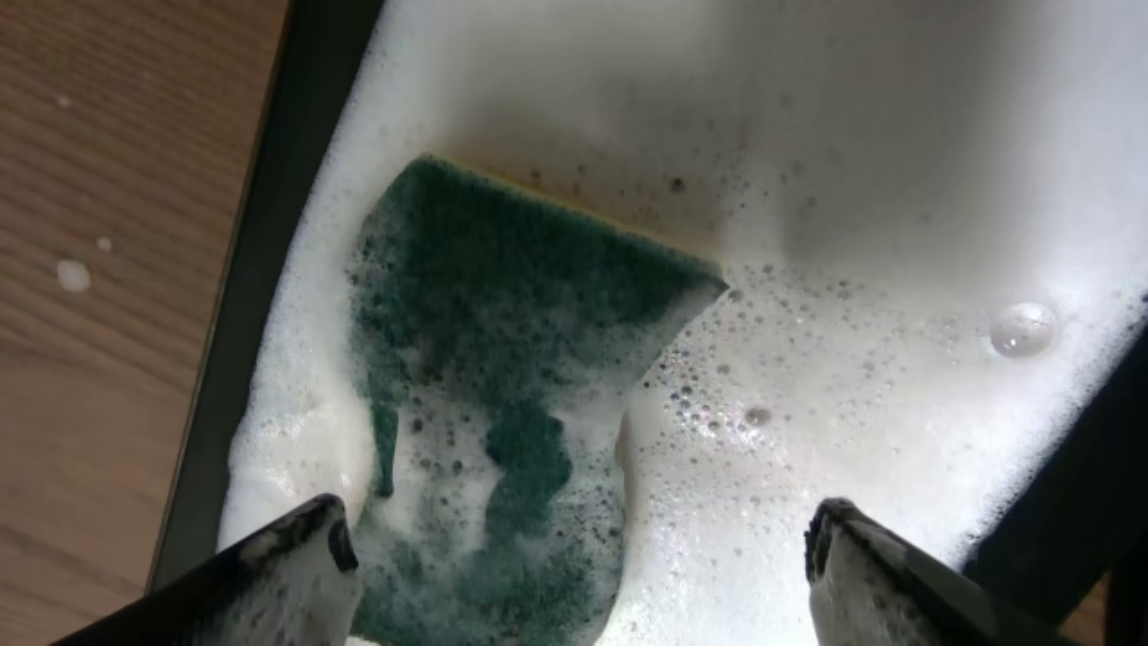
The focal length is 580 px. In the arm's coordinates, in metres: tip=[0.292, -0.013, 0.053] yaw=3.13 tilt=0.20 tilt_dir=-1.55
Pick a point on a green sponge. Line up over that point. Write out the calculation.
Green sponge: at (503, 431)
Spot straight below the gripper: (575, 440)
Offset right in the image ≈ -0.016 m
Offset up in the image ≈ 0.003 m
Image right, in the arm's axes = (cos(yaw), sin(yaw)) = (cos(3.13), sin(3.13)) = (-1.000, 0.012)
Image up, in the arm's axes = (-sin(yaw), cos(yaw)) = (-0.012, -1.000)
Move = offset right × image right + offset up × image up = -0.016 × (-1.000, 0.012) + 0.003 × (-0.012, -1.000) = (0.016, -0.003) m
Target = tip + move = (0.292, -0.013) + (0.016, -0.003) = (0.308, -0.016) m
Distance to move = √(0.016² + (-0.003)²) = 0.016 m
Lined up before moving (within 0.02 m)? 0.016 < 0.02, so yes
